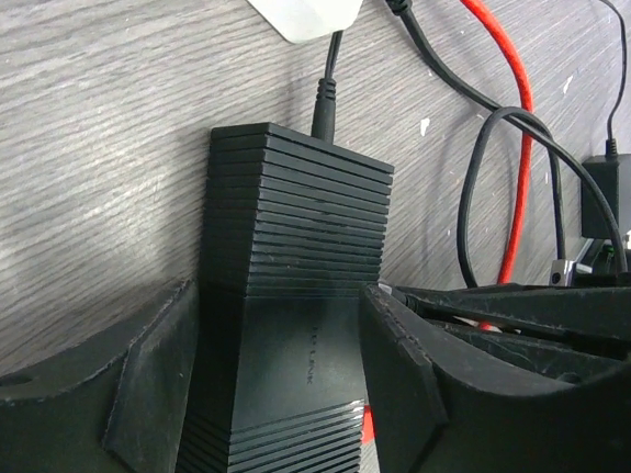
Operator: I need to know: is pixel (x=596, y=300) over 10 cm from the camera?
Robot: yes
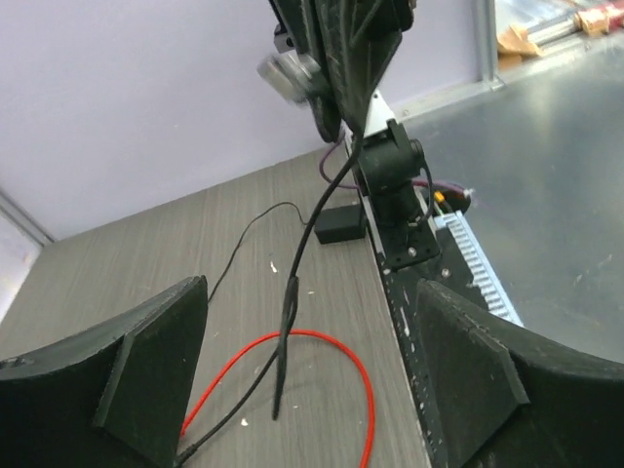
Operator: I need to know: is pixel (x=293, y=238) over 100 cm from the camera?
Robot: no
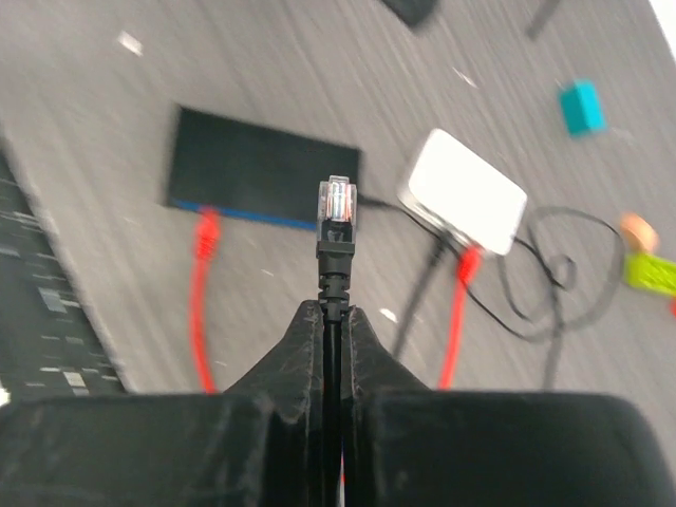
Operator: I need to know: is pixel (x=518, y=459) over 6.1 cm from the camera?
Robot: no
